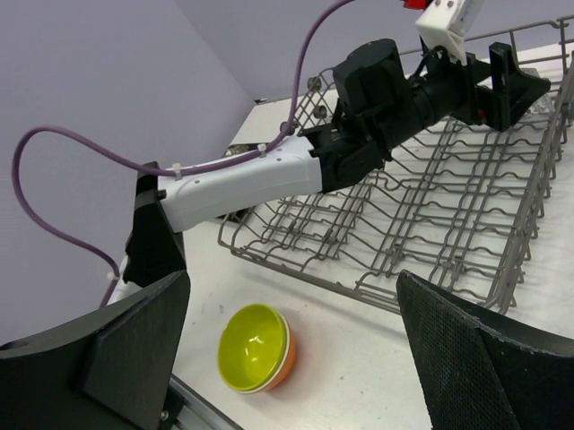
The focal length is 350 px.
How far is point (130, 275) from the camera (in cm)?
38.8
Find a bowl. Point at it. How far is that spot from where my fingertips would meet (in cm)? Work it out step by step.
Where the fingertips would meet: pixel (290, 263), depth ≈ 14.9 cm
Bowl: pixel (256, 353), depth ≈ 51.5 cm
Ahead = object depth − fingertip depth = 51.5 − 14.9 = 36.6 cm
Right of the fingertips ≈ -5.4 cm
Down from the fingertips ≈ 17.7 cm
Straight-line distance = √(ahead² + right² + down²) = √(36.6² + (-5.4)² + 17.7²) = 41.0 cm
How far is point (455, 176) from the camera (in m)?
0.51
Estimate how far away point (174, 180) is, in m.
0.37
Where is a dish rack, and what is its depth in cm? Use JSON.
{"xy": [451, 212], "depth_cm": 48.3}
